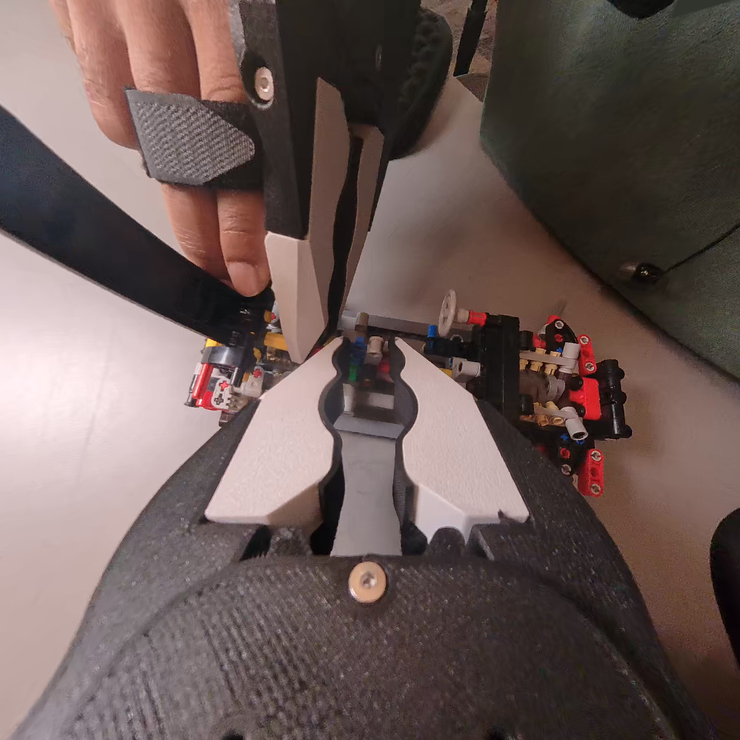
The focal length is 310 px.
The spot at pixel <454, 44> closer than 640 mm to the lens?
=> no
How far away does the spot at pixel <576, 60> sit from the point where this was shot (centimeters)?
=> 17.0 cm
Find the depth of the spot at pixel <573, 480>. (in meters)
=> 0.160 m
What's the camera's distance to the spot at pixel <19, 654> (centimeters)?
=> 13.9 cm
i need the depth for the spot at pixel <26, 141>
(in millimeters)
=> 70 mm
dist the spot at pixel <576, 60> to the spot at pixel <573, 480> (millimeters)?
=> 226 mm
